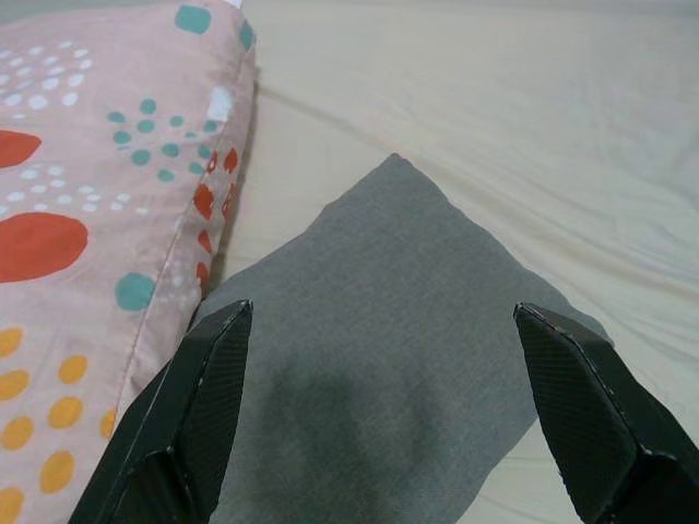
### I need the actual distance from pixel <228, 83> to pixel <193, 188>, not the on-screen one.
About 150 millimetres.

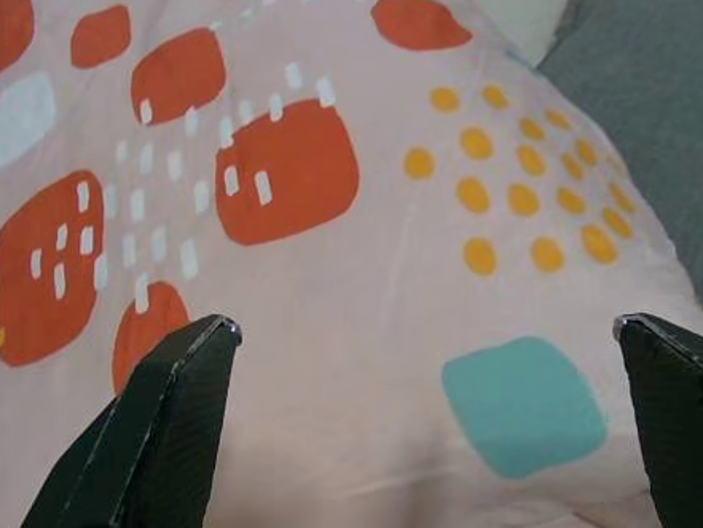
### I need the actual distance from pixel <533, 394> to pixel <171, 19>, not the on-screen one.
About 264 millimetres.

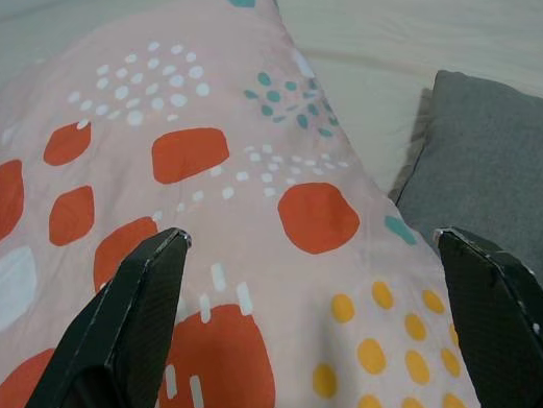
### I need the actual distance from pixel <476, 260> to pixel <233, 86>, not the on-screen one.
About 306 millimetres.

